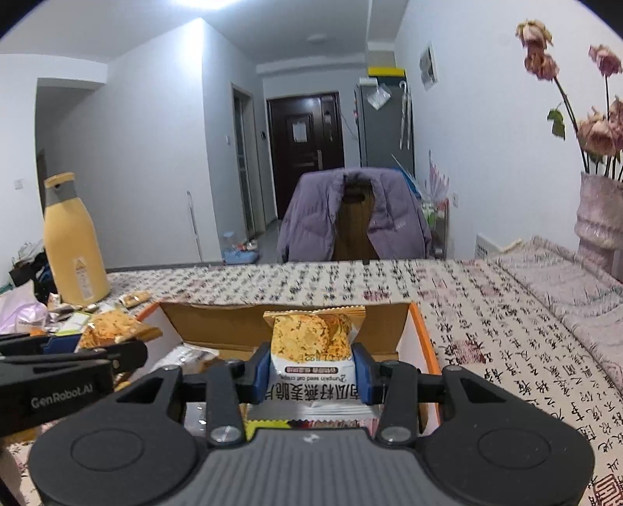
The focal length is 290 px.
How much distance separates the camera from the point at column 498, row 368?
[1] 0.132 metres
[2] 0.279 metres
2
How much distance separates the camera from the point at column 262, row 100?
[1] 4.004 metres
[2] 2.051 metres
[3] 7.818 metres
1
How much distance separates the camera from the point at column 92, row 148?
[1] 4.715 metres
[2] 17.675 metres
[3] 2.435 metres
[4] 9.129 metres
3
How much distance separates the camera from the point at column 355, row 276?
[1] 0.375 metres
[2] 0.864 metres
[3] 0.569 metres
3
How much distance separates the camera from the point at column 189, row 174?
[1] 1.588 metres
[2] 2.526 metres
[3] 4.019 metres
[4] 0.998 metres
2
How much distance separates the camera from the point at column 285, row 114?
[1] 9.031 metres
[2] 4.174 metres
2
